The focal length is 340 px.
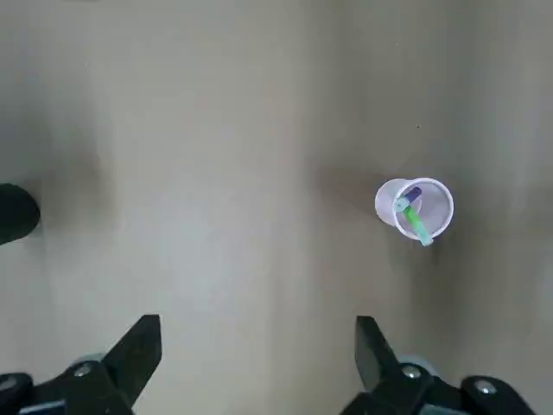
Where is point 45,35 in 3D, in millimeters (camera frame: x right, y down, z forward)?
(-363, -277, 520)

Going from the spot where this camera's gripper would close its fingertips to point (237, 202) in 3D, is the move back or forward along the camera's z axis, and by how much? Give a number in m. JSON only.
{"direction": "forward", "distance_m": 0.413}

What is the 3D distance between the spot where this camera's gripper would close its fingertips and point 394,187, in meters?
0.427

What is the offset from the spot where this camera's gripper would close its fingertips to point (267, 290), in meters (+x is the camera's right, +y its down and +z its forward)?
(-0.010, 0.087, 0.437)

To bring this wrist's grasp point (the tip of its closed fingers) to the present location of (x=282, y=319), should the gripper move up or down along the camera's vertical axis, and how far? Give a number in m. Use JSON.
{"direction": "down", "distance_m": 0.142}

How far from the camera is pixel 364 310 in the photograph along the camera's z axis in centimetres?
60.4

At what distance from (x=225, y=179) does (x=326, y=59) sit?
0.255 meters

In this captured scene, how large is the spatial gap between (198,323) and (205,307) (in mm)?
34

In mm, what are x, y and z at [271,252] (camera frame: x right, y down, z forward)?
(-11, 69, 583)

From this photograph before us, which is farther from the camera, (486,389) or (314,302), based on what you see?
(314,302)

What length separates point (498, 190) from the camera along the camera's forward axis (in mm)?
579

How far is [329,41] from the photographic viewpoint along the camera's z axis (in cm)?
53.5

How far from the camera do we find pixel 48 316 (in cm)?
58.7

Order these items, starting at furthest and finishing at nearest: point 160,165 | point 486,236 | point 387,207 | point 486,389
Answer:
point 486,236, point 160,165, point 387,207, point 486,389

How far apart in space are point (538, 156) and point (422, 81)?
24.5 cm

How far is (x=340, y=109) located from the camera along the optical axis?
551 mm

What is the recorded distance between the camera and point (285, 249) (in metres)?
0.584

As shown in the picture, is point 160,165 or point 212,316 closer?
point 160,165

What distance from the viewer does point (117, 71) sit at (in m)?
0.531

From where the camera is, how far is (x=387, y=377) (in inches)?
3.81

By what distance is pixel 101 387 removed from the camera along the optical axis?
8.8 centimetres

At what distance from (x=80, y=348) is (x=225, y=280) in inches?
11.46

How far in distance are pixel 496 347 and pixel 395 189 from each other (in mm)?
386

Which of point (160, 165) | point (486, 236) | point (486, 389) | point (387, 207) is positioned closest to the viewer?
point (486, 389)

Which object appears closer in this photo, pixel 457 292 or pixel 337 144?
pixel 337 144

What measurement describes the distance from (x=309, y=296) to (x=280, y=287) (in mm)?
55

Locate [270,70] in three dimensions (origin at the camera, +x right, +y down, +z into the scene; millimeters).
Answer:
(-13, -229, 539)
